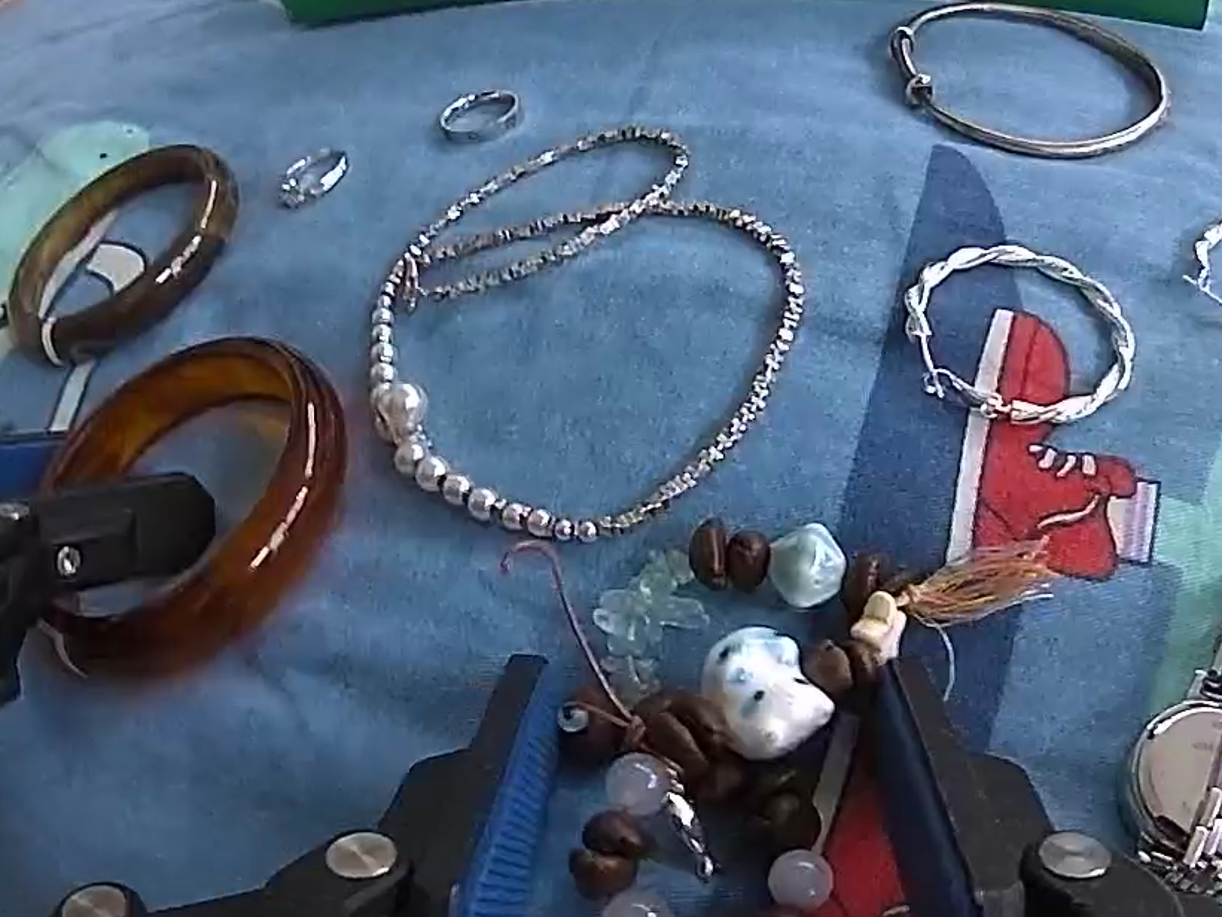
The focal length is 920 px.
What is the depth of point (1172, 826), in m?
0.10
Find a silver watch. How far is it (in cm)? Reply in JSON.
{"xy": [1212, 761], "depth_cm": 10.2}
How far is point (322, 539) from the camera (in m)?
0.14
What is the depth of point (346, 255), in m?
0.19
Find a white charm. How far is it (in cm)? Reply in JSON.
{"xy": [756, 687], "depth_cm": 10.6}
